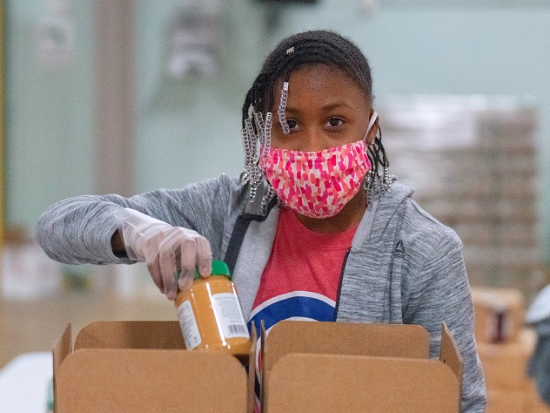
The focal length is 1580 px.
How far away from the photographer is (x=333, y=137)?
9.62 feet

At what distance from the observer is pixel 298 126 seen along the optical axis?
293 centimetres

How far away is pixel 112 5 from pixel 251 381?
983cm

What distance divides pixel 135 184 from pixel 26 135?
95cm

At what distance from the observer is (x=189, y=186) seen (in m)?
3.22

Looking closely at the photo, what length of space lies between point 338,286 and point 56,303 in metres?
8.62

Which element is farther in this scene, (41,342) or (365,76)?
(41,342)

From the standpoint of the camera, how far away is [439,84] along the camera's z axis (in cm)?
1130

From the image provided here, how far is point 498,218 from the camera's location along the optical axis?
1033 centimetres

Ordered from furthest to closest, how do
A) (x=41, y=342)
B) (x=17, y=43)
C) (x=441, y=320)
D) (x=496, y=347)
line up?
1. (x=17, y=43)
2. (x=41, y=342)
3. (x=496, y=347)
4. (x=441, y=320)

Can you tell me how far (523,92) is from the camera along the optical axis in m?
11.1

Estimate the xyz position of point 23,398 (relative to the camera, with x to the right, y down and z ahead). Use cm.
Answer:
(-56, 43, 355)

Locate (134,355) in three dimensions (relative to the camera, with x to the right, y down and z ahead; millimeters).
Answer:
(-170, 180, 1919)

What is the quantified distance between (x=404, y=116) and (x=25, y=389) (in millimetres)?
6865

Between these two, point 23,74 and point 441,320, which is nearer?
point 441,320

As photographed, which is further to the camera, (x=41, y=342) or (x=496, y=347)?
(x=41, y=342)

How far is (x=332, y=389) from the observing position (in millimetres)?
1891

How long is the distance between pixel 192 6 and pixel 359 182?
855 centimetres

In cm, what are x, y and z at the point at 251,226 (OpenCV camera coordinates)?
(-4, 4, 308)

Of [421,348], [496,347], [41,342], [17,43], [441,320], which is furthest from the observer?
[17,43]

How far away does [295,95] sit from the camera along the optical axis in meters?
2.89

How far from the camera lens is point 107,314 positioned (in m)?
10.7

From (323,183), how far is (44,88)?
9.30 meters
